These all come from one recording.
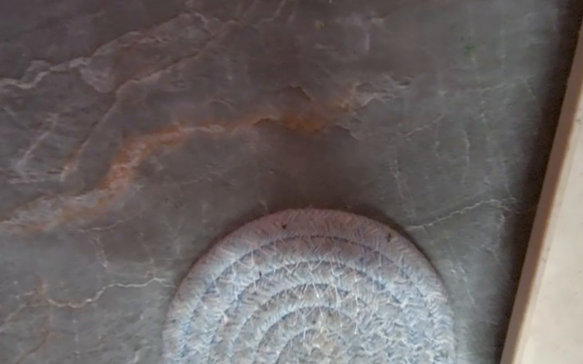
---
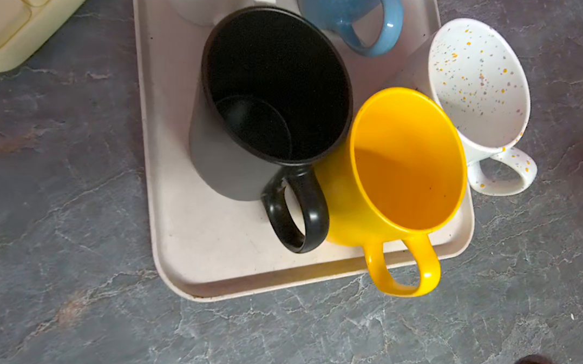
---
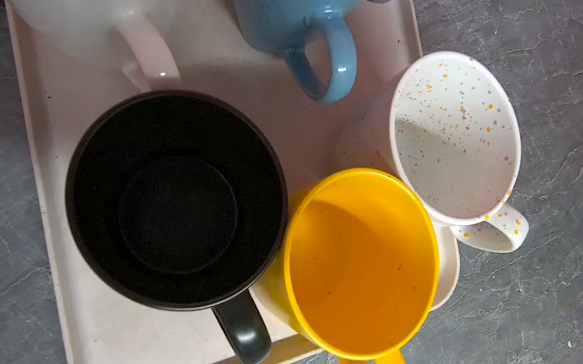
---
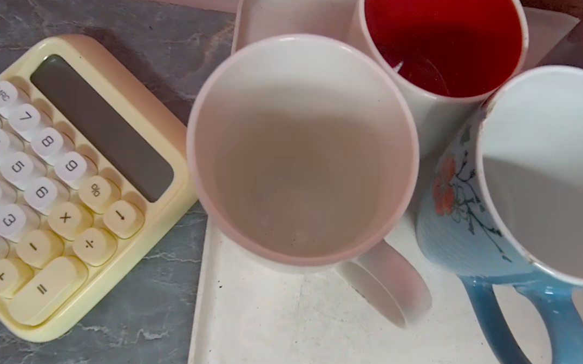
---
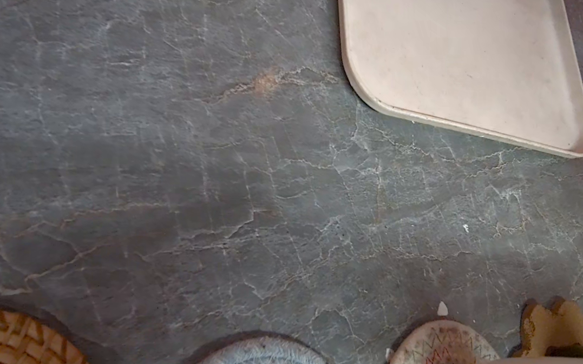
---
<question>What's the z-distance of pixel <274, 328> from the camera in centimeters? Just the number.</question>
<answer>18.0</answer>
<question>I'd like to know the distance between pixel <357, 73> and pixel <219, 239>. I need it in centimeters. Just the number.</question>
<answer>12.9</answer>
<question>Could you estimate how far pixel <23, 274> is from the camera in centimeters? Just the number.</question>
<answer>15.1</answer>
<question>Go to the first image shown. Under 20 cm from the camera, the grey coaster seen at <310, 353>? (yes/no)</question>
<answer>yes</answer>
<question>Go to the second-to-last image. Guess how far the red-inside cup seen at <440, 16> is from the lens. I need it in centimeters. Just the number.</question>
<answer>21.2</answer>
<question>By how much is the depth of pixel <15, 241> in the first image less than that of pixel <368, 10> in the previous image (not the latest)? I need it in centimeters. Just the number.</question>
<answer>5.7</answer>
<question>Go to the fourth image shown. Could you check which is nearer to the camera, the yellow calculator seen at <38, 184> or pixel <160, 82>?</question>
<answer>yellow calculator seen at <38, 184></answer>
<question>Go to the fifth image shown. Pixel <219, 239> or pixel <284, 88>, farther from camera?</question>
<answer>pixel <284, 88></answer>
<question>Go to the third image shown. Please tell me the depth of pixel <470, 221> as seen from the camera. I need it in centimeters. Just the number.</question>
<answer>18.7</answer>
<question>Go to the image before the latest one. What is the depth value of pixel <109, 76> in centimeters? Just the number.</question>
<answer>22.6</answer>
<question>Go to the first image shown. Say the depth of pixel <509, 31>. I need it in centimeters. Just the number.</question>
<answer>11.2</answer>
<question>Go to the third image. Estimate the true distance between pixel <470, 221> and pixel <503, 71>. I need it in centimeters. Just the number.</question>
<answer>22.5</answer>
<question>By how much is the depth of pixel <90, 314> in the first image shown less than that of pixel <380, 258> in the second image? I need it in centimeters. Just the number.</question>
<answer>13.2</answer>
